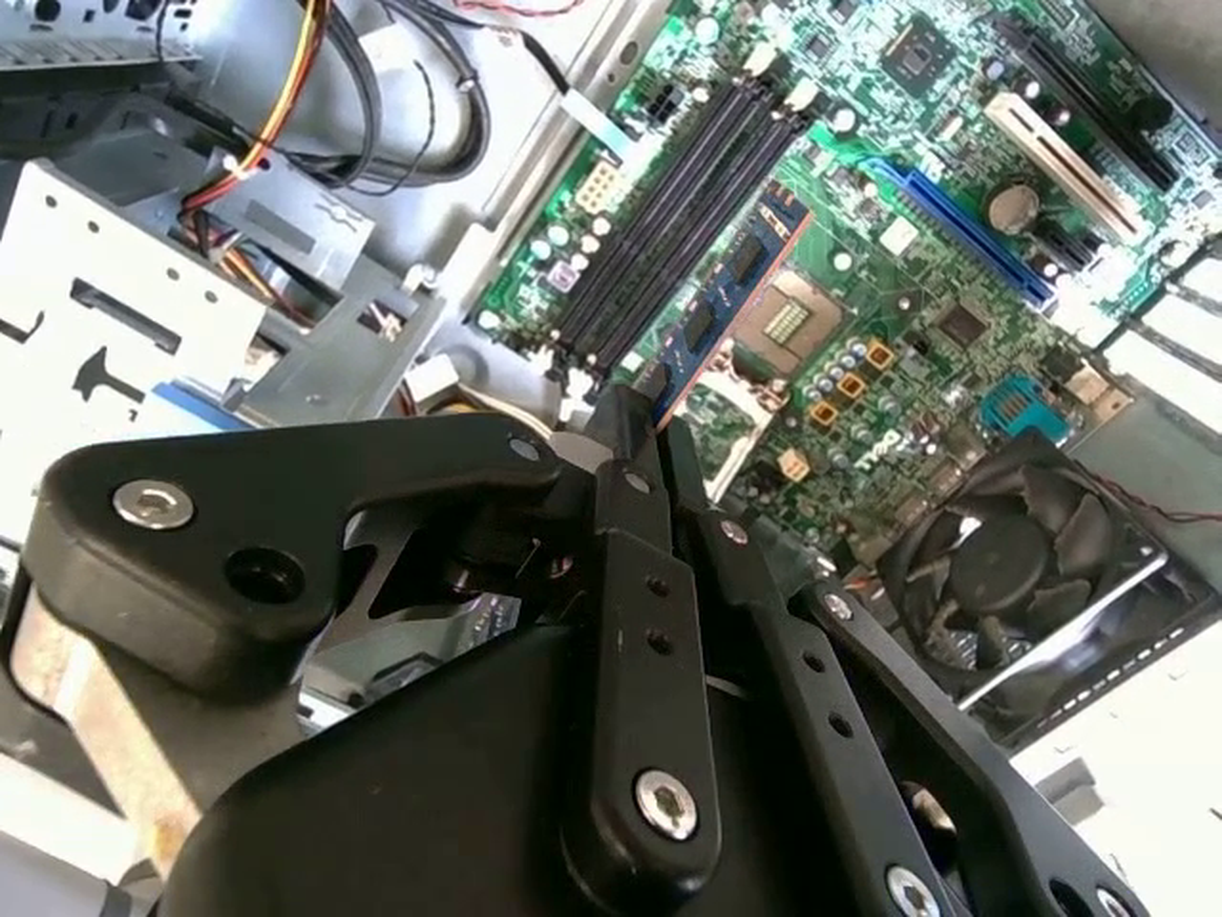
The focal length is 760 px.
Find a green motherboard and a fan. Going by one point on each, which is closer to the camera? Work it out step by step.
Green motherboard: at (884, 358), depth: about 35.0 cm
Fan: at (995, 572), depth: about 29.2 cm
Comparison: 29.2 < 35.0
Closer: fan
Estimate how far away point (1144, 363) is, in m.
0.326
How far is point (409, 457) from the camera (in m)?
0.095
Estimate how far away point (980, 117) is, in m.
0.302
